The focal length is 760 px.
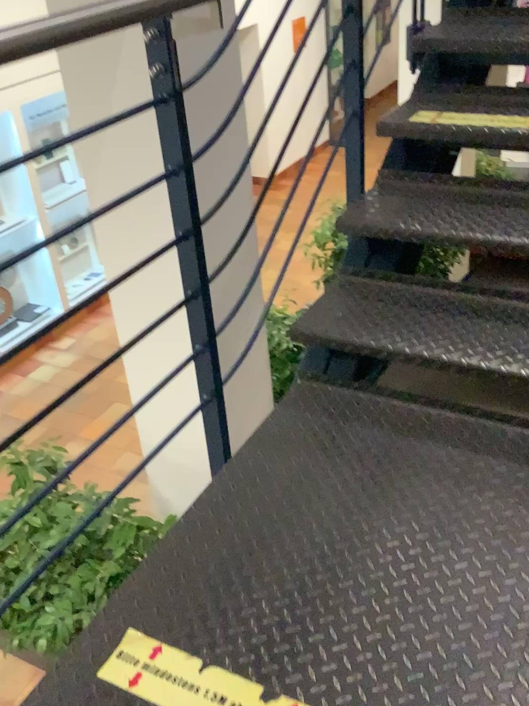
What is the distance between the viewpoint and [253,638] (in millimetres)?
1341

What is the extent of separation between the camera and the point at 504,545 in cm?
148

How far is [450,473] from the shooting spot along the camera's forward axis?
5.47 feet

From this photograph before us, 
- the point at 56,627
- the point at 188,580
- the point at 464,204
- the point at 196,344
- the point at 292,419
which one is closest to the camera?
the point at 188,580

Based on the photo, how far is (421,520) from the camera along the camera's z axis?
1.55 meters

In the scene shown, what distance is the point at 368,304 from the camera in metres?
2.01

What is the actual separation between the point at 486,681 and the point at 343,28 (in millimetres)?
1645

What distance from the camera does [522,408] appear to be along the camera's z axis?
5.66 ft

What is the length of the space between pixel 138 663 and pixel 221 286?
2119mm

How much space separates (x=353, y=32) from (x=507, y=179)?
1.91 ft

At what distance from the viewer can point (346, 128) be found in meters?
2.17

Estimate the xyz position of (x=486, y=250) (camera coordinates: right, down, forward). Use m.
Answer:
(0.57, -0.26, 1.93)

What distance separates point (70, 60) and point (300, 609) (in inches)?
98.2

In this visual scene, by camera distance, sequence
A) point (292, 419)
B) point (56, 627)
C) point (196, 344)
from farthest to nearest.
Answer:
point (56, 627) > point (292, 419) > point (196, 344)

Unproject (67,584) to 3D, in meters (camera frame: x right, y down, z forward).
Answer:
(-0.85, 0.99, 3.30)

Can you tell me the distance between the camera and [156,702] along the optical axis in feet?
4.13

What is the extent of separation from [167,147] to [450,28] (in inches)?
48.3

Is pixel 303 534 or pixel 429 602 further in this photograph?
pixel 303 534

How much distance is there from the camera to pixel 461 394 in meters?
1.80

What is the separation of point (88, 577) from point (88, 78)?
6.81ft

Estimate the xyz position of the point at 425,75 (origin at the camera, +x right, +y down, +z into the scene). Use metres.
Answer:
(0.51, -0.88, 2.41)

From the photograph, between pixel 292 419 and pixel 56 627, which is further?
pixel 56 627
